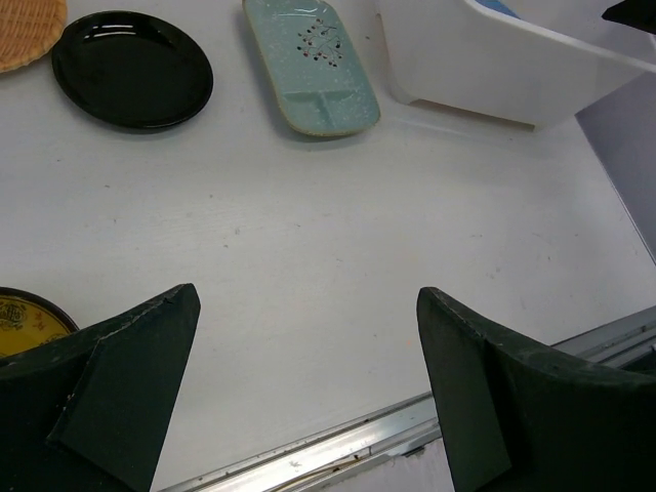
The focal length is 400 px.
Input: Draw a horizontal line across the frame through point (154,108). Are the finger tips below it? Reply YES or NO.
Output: YES.
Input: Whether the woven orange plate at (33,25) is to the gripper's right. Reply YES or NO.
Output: NO.
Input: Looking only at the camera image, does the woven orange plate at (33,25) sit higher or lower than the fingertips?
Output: Higher.
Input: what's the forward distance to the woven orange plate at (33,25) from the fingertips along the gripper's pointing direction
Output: 33.0 cm.
